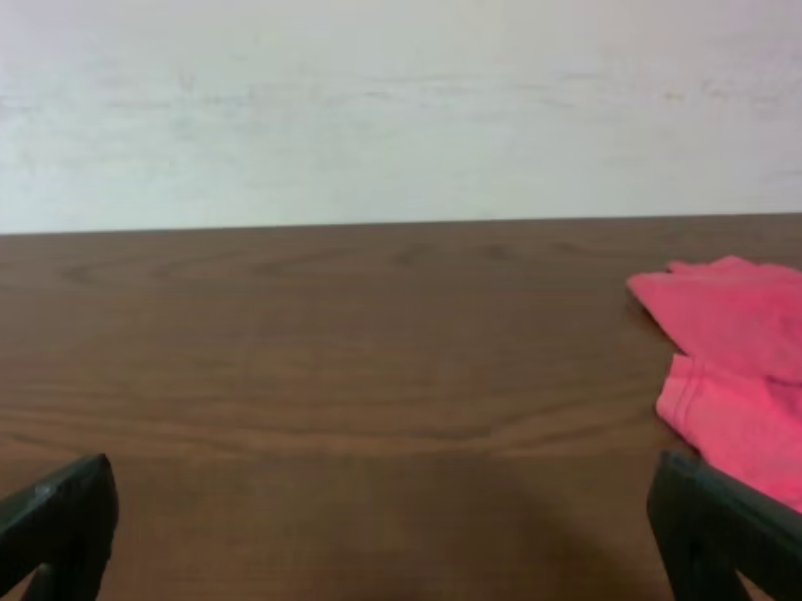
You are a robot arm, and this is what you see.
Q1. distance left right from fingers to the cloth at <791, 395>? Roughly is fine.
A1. 0.25 m to the right.

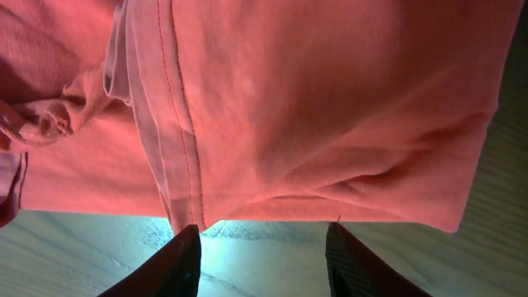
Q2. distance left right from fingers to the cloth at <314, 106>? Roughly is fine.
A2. 0.03 m to the right.

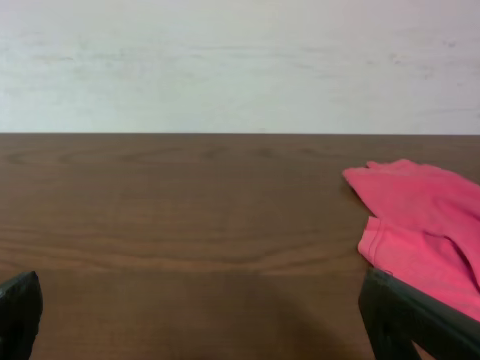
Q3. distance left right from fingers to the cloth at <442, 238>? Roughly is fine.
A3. 0.25 m to the right.

